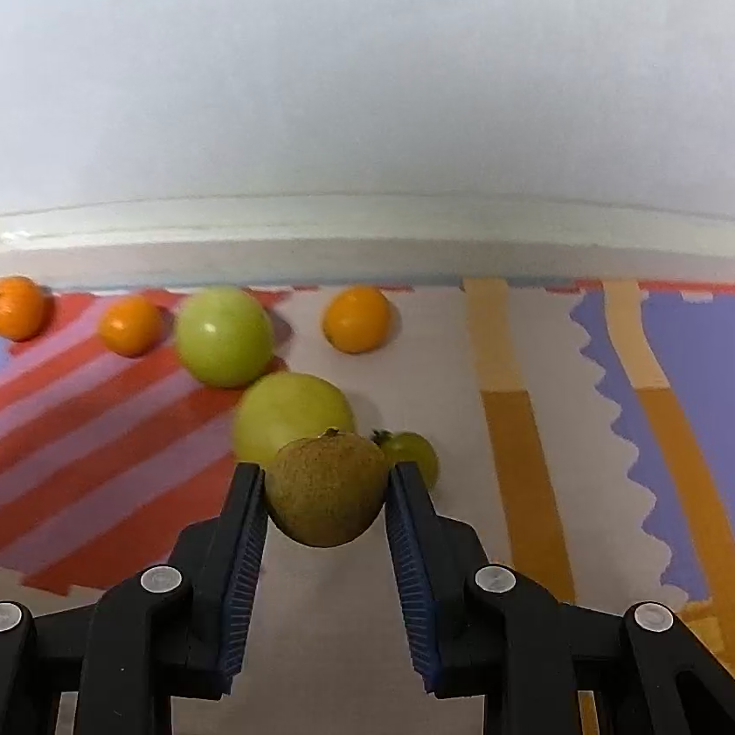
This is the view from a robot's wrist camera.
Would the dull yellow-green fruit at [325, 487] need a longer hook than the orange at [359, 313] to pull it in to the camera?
No
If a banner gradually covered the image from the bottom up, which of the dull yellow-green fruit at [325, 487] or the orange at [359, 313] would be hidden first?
The dull yellow-green fruit
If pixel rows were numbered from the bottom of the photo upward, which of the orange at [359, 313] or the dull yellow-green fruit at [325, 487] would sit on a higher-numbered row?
The orange
